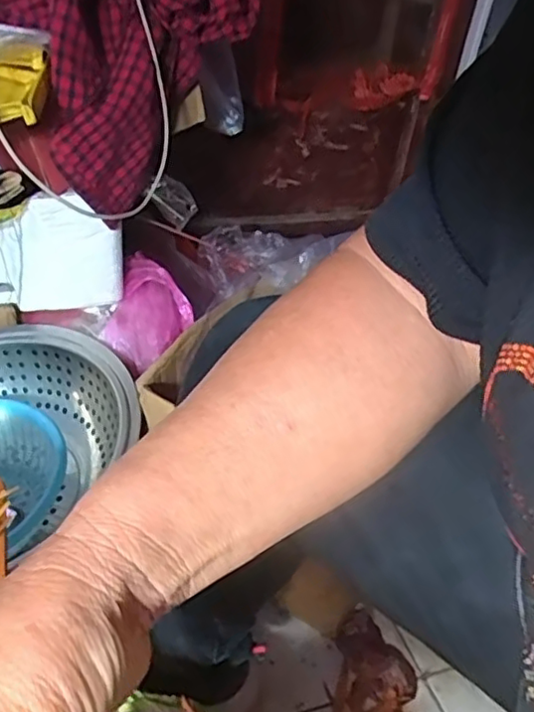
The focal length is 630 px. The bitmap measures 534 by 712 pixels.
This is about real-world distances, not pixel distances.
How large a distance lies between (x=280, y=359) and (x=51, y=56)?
49.1cm

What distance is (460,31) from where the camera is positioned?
1470mm

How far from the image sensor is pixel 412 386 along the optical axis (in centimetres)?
28.4

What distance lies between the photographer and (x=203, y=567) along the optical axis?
243 millimetres

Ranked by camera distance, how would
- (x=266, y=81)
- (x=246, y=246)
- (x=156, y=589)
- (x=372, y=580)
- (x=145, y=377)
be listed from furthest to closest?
(x=266, y=81), (x=246, y=246), (x=145, y=377), (x=372, y=580), (x=156, y=589)

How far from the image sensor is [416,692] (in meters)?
0.688

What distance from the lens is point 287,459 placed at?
256 millimetres

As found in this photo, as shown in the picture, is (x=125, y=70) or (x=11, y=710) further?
(x=125, y=70)

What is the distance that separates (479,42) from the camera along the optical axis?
1459 millimetres

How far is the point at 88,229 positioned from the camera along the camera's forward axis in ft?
2.426

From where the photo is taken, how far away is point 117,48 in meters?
0.662

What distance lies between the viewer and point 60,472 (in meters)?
0.649

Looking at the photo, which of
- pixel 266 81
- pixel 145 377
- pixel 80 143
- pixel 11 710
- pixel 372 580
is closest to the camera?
pixel 11 710

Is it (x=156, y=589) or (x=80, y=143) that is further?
(x=80, y=143)

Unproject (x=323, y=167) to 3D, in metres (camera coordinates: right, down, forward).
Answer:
(0.137, -0.470, 1.562)

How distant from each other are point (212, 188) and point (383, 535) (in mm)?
1214

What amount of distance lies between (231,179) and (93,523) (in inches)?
52.58

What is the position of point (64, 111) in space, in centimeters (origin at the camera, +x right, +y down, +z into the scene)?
(-20.2, -24.3, 60.1)

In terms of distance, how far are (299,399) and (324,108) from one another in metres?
1.345

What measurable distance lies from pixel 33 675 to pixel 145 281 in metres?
0.685

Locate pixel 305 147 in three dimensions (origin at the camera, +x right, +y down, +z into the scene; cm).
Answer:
(9.0, -50.3, 150.7)

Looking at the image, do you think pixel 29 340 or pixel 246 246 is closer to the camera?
pixel 29 340

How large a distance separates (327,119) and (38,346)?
997 mm
